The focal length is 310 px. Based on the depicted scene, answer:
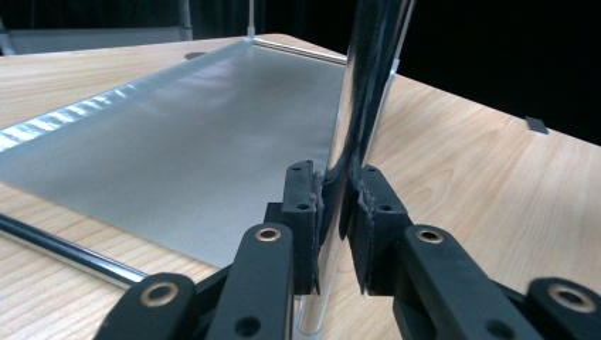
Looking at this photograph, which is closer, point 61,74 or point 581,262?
point 581,262

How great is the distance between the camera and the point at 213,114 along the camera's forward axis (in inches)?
12.53

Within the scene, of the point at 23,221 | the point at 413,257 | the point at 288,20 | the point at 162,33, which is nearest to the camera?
the point at 413,257

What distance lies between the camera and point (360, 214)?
83 millimetres

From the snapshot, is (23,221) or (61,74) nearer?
(23,221)

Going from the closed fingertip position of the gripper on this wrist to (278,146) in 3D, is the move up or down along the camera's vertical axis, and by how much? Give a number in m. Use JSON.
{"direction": "up", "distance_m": 0.024}

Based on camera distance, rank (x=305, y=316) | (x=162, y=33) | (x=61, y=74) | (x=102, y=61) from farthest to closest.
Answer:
(x=162, y=33), (x=102, y=61), (x=61, y=74), (x=305, y=316)

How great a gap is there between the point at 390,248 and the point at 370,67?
0.146ft

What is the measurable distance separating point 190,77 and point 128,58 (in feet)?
0.34

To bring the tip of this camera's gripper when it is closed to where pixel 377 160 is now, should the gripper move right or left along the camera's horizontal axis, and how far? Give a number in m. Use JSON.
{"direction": "right", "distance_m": 0.061}

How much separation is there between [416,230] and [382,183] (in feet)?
0.07

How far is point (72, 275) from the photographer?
0.508ft

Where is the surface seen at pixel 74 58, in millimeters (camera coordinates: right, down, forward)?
(-290, -143, 390)

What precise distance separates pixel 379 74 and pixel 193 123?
257mm

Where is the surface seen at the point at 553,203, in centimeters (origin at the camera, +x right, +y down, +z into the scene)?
(22.2, 2.9, 26.8)

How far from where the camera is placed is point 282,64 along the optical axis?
0.49 m

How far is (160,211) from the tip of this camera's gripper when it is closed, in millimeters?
135

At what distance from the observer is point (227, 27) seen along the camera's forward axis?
2135 mm

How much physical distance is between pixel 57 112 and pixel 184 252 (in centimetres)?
21.2

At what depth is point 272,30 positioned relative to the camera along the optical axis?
142.3 cm

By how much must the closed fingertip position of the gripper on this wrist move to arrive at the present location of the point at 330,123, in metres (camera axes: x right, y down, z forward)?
(0.023, -0.053, 0.226)

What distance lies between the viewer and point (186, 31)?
1612 millimetres

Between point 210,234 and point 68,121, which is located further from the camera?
point 68,121

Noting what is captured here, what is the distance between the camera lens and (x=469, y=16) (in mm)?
860

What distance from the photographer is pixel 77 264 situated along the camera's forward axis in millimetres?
160

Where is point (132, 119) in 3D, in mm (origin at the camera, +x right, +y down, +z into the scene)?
(-158, -48, 287)
